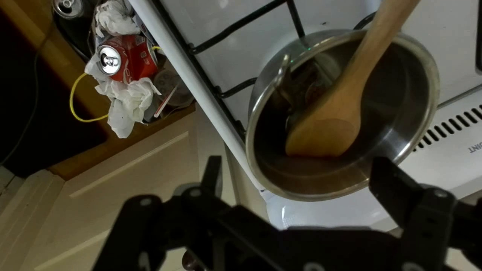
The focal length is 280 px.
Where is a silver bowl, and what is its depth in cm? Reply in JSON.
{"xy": [305, 179], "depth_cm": 29.1}
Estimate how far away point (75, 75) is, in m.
1.141
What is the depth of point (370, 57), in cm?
19.6
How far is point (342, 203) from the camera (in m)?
0.383
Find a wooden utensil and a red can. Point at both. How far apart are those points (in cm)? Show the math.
Wooden utensil: pixel (324, 132), depth ≈ 26.3 cm
Red can: pixel (128, 63), depth ≈ 49.9 cm
Gap across the image ≈ 31.2 cm
Depth gap = 49.9 − 26.3 = 23.6 cm
Distance = √(gap across the image² + depth gap²) = √(31.2² + 23.6²) = 39.1 cm
